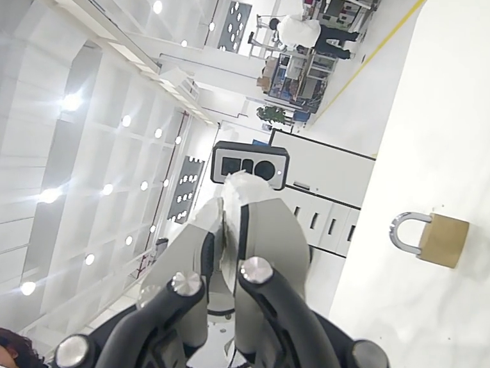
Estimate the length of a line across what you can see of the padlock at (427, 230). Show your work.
Actual size ≈ 4.5 cm
Edge pixels: (420, 259), (433, 212)
Size in pixels = √((433 − 420)² + (259 − 212)²) = 49 px
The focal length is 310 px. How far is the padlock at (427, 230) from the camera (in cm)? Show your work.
Distance = focal length × actual size / size in pixels = 310 × 4.5 / 49 = 28.5 cm
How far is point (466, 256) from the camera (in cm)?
26.3
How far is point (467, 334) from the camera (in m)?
0.24
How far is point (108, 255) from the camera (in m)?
5.96
